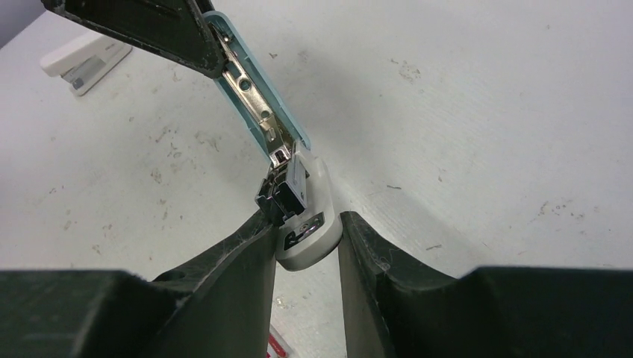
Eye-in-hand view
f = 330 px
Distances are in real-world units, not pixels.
I'm wondering how far point column 404, row 36 is from point column 127, row 46.
=> Roughly 38.2 cm.
how far is point column 548, row 139 from point column 163, row 92 in real life
=> Roughly 42.0 cm.
Give me the range from the camera to point column 163, row 92.
=> Roughly 41.1 cm.
Point column 37, row 83 nearer to the lens than point column 398, row 124?
=> No.
checking depth order, point column 127, row 46 or point column 404, row 36 nearer the camera?
=> Point column 404, row 36.
What's the depth of point column 548, row 139 in this frame?
=> Roughly 26.8 cm.
